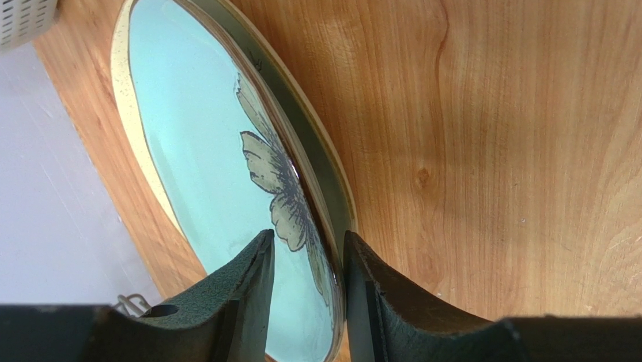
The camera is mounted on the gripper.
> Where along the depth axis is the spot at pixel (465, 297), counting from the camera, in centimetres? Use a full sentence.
The range from the camera to the spot at pixel (465, 297) is 17.5 centimetres.
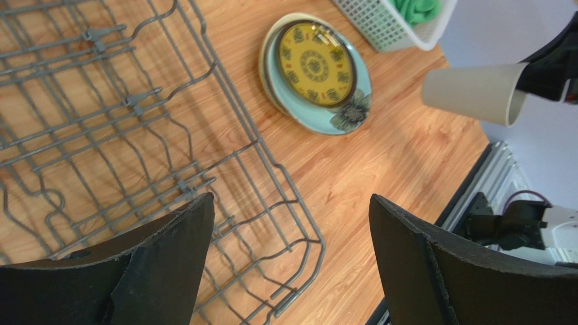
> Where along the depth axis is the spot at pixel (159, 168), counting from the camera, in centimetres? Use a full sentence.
The range from the camera to the spot at pixel (159, 168) is 36.1 centimetres.
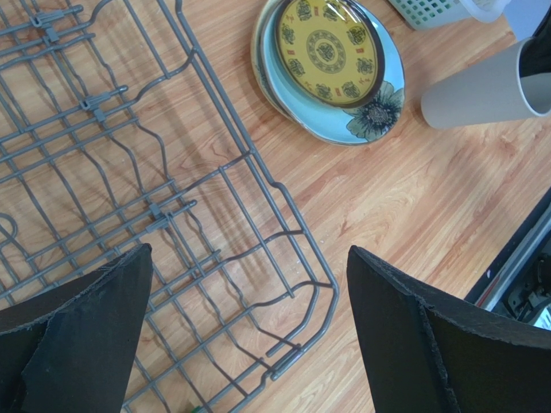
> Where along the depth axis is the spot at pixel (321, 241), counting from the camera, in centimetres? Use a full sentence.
The range from the camera to the spot at pixel (321, 241) is 45.2 centimetres.
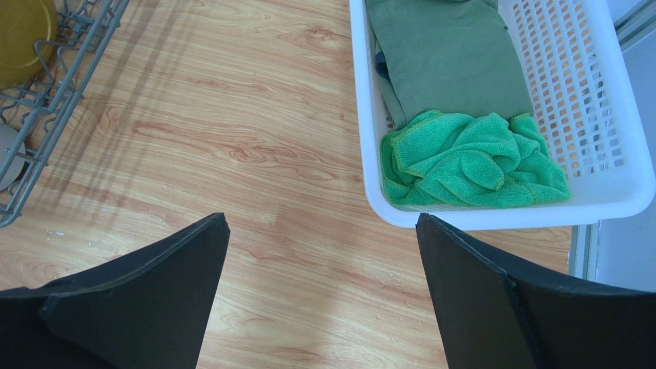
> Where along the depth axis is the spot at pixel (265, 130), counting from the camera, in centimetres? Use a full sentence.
The range from the camera to the spot at pixel (265, 130) is 41.5 centimetres.
